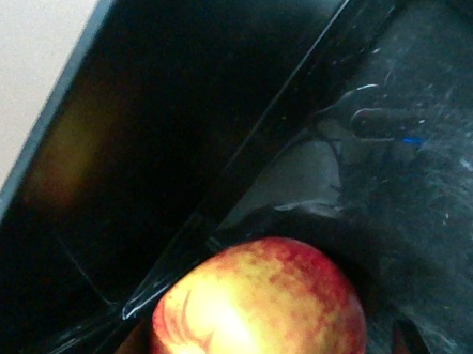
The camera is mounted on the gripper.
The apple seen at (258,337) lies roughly 2.0 in from the fingertips.
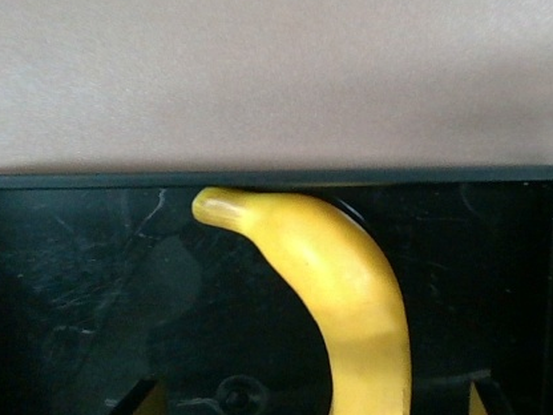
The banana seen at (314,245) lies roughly 2.4 in from the fingertips.
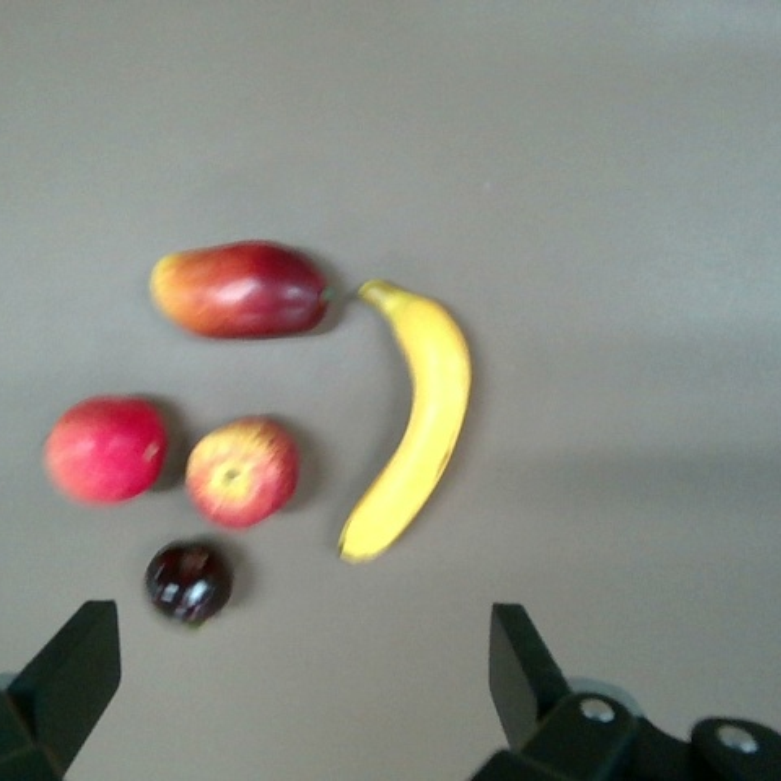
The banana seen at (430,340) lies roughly 10.4 in from the fingertips.
